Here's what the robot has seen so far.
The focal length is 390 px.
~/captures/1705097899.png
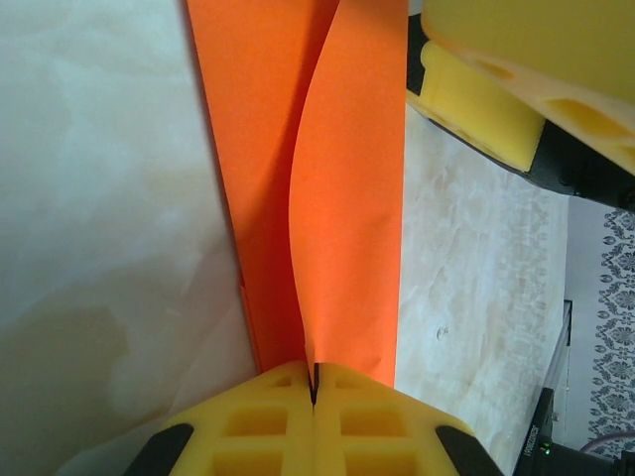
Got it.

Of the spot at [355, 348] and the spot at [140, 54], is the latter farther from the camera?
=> No
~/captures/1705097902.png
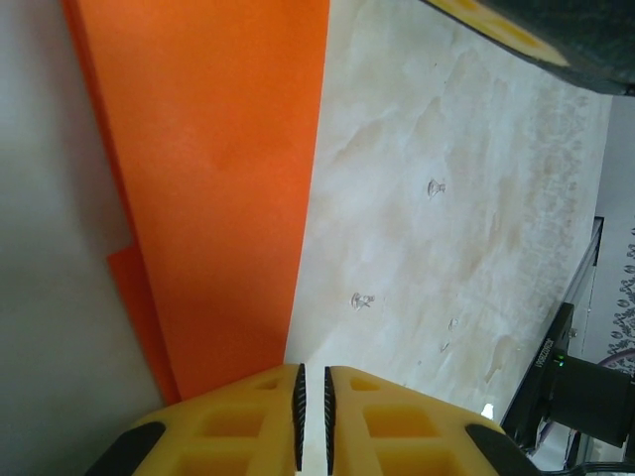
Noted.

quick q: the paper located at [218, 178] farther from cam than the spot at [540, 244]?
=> No
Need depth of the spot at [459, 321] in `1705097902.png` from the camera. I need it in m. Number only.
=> 0.185
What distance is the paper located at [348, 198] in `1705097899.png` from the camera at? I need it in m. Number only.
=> 0.100
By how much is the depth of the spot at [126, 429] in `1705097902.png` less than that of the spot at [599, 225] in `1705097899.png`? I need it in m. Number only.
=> 0.487
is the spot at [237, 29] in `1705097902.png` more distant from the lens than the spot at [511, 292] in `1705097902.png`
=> No
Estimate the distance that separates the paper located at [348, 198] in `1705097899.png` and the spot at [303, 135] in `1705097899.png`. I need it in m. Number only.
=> 0.020
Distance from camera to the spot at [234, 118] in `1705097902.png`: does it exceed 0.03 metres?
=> Yes
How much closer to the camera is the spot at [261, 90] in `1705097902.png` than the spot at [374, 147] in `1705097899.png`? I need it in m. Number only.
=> 0.029
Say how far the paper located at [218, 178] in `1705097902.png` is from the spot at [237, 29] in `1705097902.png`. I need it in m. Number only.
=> 0.026
